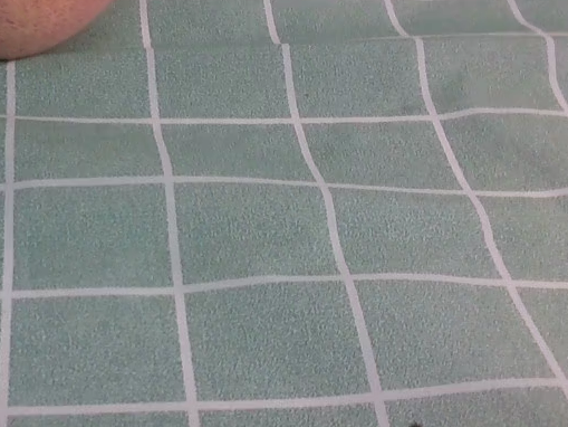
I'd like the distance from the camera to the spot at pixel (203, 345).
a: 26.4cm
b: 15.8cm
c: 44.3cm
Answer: a
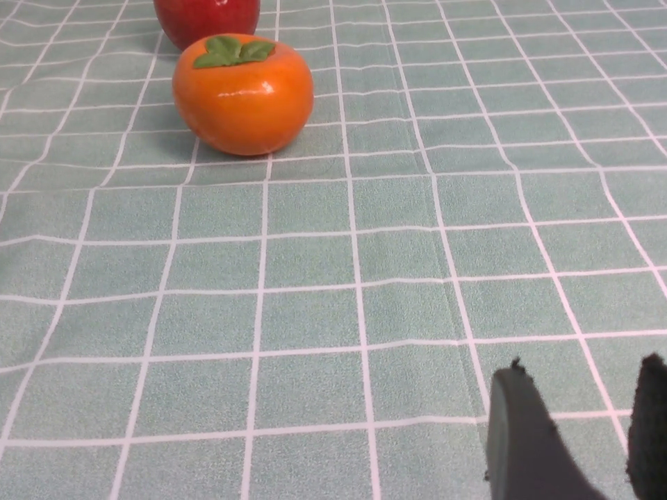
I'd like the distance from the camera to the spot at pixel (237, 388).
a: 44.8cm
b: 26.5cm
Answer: b
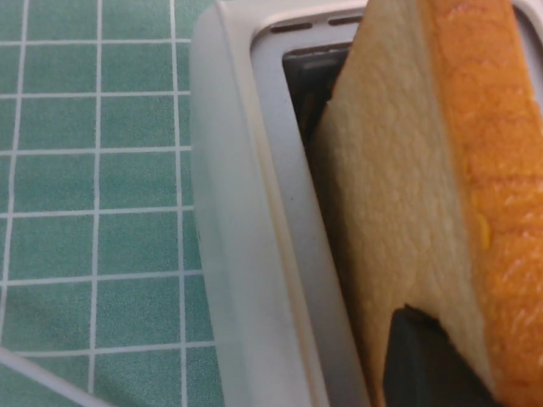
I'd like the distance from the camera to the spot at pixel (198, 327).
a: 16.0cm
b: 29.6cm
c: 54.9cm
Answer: b
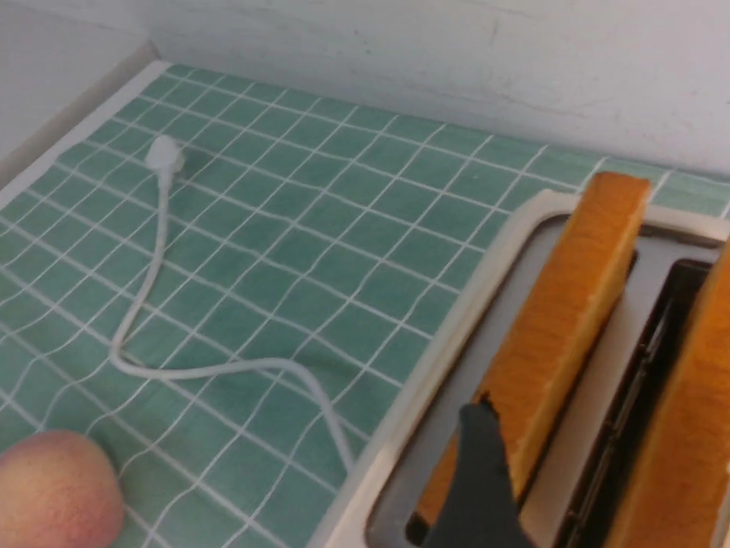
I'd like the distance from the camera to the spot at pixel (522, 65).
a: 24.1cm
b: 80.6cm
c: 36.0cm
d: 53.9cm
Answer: d
